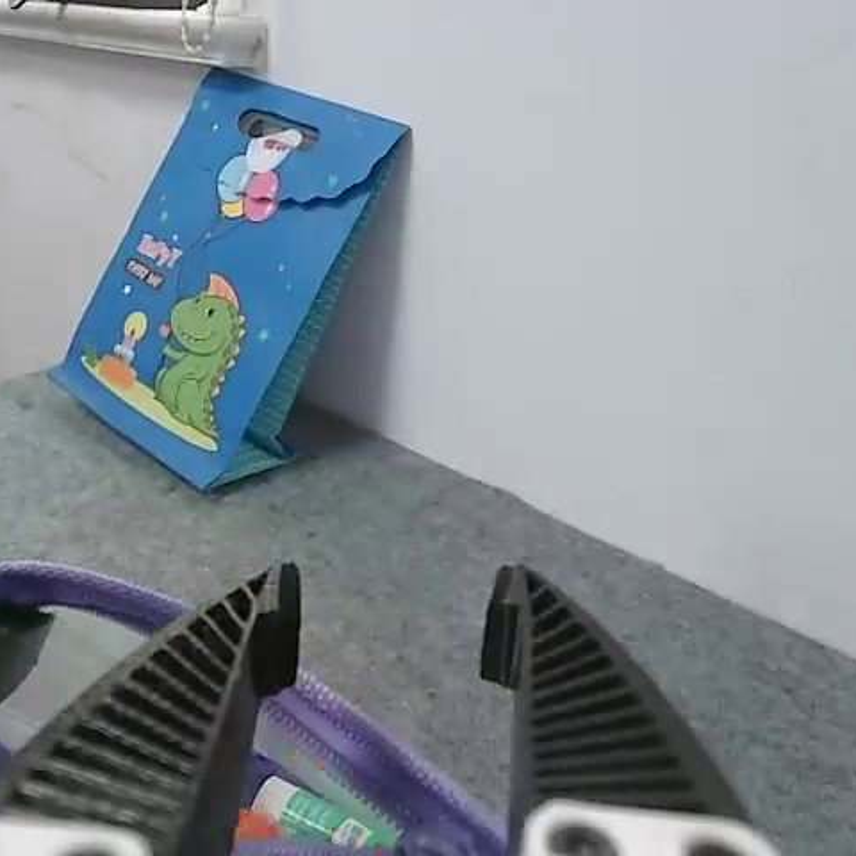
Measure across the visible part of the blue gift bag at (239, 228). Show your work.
True size: about 27.5 cm
Edge pixels: (157, 459), (290, 90)
Size in the image = sqrt((290 - 157)^2 + (459 - 90)^2) = 392 px
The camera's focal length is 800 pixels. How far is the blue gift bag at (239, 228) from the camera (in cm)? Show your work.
Depth = focal length * true size / size in the image = 800 * 27.5 / 392 = 56.1 cm
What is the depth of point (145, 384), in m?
0.57
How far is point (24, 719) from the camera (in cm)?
35.5
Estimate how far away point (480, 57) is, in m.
0.47
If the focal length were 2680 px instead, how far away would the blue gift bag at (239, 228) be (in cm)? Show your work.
Depth = focal length * true size / size in the image = 2680 * 27.5 / 392 = 188.0 cm
